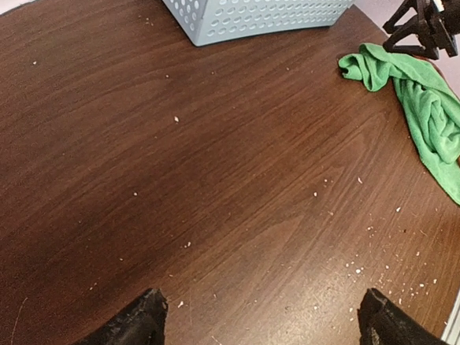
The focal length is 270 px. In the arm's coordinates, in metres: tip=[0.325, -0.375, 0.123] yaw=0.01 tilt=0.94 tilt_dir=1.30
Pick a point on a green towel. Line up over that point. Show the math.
Green towel: pixel (439, 124)
Spot straight below the gripper: (211, 298)
Gap right in the image ≈ 0.319 m
Gap up in the image ≈ 0.223 m
Image right, in the arm's axes = (cos(yaw), sin(yaw)) = (cos(0.01), sin(0.01)) = (1.000, 0.010)
Image up, in the arm's axes = (-sin(yaw), cos(yaw)) = (-0.010, 1.000)
Move = gap right × image right + gap up × image up = 0.319 × (1.000, 0.010) + 0.223 × (-0.010, 1.000) = (0.317, 0.226) m
Goal = tip + move = (0.325, -0.375) + (0.317, 0.226) = (0.642, -0.149) m
Length of the move = √(0.317² + 0.226²) = 0.389 m
Lined up already (within 0.02 m)? 0.389 ≥ 0.02, so no
